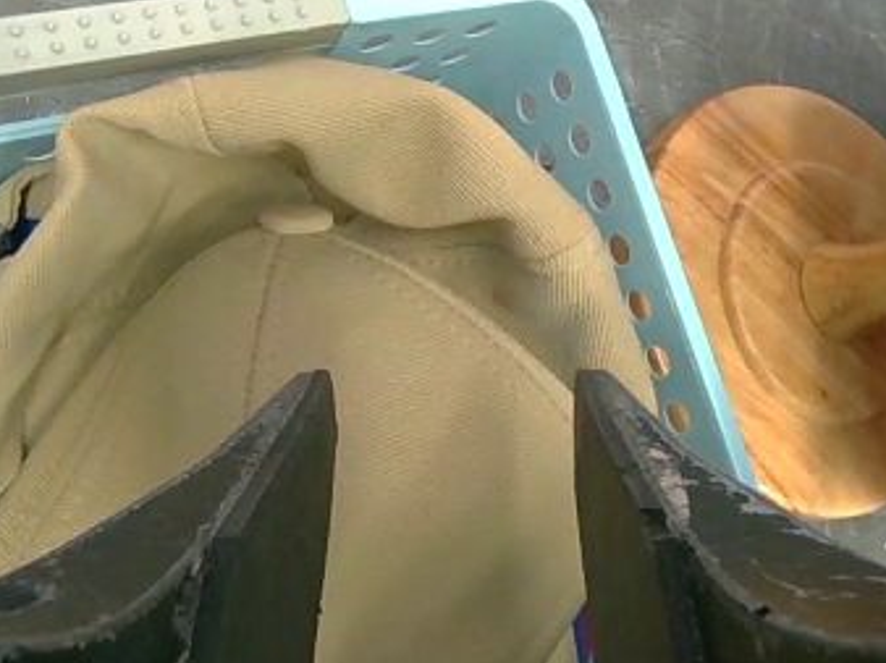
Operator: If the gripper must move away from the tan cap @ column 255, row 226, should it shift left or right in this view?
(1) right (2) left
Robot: (1)
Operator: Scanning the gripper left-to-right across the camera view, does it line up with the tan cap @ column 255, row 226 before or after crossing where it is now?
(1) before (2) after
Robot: (1)
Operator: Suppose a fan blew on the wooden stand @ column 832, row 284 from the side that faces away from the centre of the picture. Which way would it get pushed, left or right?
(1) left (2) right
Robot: (1)
